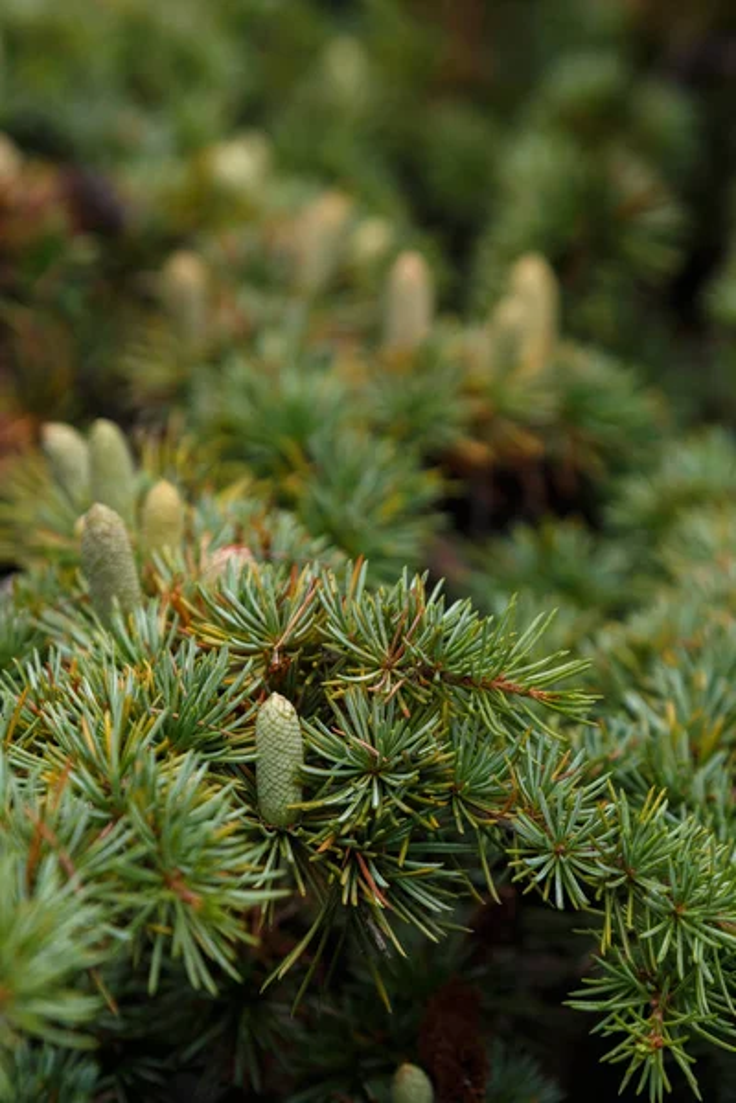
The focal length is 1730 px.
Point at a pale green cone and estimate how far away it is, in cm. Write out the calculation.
Pixel: (278, 760)
Endpoints: (278, 693), (278, 826)
Span in the image = 826 − 693 = 133 px
Physical span ≈ 3.7 cm
Distance = focal length × physical span / span in the image = 1730 × 3.7 / 133 = 48.1 cm
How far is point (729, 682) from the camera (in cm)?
61.5
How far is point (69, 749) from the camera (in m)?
0.48
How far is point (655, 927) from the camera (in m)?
0.48
